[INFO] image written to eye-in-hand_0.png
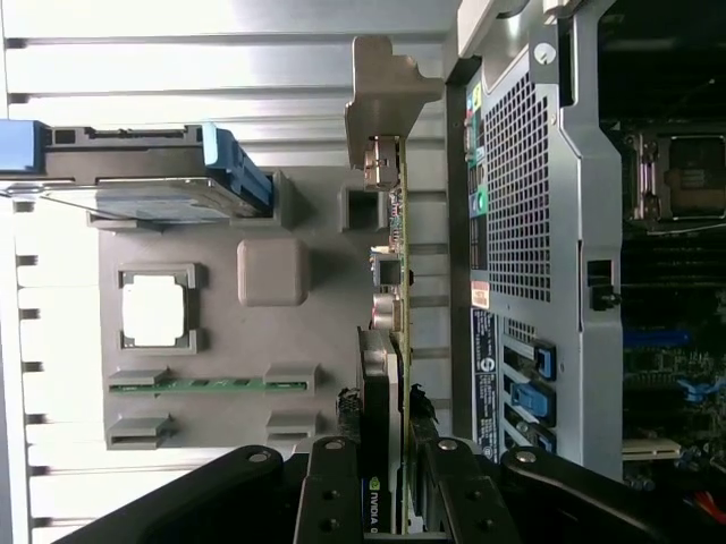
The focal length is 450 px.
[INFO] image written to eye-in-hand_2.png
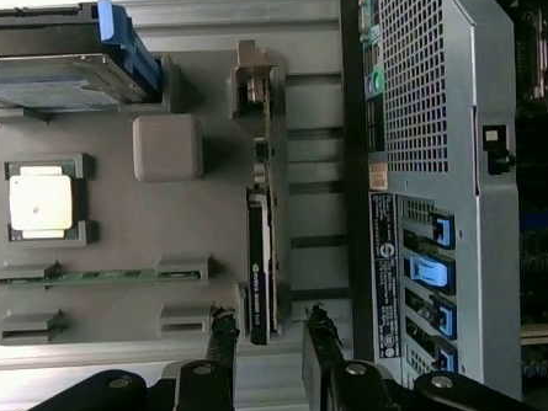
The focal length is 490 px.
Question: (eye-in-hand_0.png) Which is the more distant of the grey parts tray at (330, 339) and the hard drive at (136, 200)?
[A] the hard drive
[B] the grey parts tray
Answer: [B]

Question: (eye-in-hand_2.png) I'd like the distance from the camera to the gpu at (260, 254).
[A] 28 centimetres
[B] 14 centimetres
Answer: [A]

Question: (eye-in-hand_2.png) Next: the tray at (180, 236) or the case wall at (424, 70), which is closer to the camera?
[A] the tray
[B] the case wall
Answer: [B]

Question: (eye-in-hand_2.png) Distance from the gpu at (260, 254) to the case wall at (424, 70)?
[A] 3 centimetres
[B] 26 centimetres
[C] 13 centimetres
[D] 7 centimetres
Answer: [C]

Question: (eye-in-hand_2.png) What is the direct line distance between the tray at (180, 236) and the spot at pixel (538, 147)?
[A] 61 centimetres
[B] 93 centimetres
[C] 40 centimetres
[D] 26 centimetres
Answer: [D]

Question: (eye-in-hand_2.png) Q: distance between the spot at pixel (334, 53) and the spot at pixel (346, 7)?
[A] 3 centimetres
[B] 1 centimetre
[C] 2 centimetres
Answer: [A]

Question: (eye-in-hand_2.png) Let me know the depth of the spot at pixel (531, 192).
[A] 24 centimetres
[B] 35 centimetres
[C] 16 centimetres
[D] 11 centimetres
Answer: [B]

